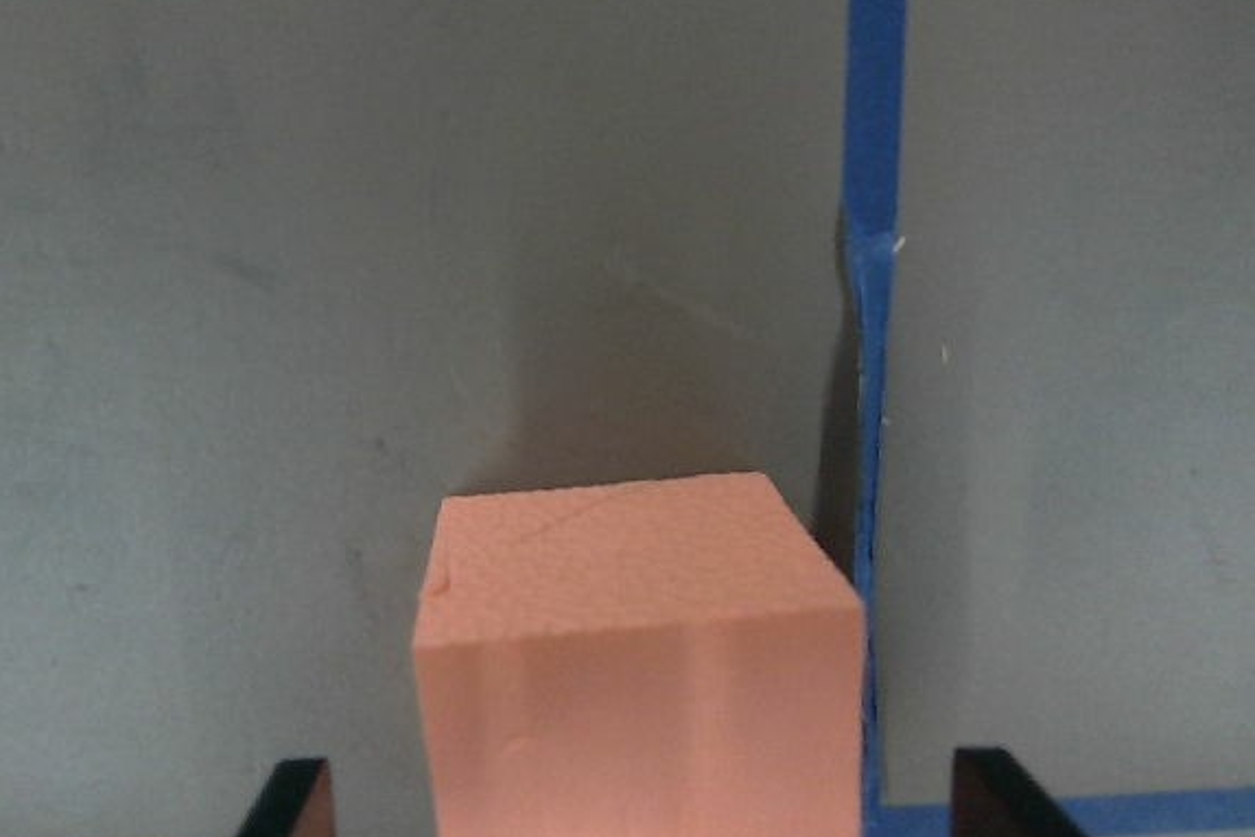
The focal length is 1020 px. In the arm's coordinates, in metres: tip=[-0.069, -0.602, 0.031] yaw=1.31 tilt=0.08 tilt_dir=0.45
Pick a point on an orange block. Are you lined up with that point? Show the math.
Orange block: pixel (639, 650)
Going straight down, the gripper lands at: (635, 777)
Gap right in the image ≈ -0.002 m
Gap up in the image ≈ 0.032 m
Image right, in the arm's axes = (cos(yaw), sin(yaw)) = (cos(1.31), sin(1.31)) = (0.258, 0.966)
Image up, in the arm's axes = (-sin(yaw), cos(yaw)) = (-0.966, 0.258)
Move = gap right · image right + gap up · image up = -0.002 · (0.258, 0.966) + 0.032 · (-0.966, 0.258) = (-0.031, 0.006) m
Target = tip + move = (-0.069, -0.602) + (-0.031, 0.006) = (-0.100, -0.596) m
Distance to move = √((-0.031)² + 0.006²) = 0.032 m
Lined up (within 0.02 m)? 0.032 ≥ 0.02, so no
